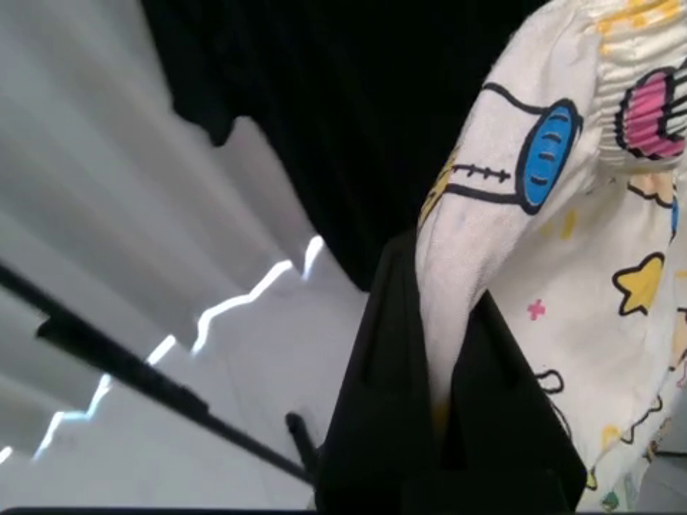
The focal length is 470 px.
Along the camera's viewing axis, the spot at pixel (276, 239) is 5 feet out.
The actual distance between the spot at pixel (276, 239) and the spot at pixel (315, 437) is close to 2 feet.
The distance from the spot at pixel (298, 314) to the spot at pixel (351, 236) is 2 feet.
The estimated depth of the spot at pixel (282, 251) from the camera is 5 feet.
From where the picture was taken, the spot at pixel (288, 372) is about 4 feet away.
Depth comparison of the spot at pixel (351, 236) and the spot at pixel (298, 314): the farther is the spot at pixel (298, 314).
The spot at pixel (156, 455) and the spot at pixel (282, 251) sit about 2 feet from each other.
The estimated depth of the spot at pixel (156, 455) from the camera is 4 feet.
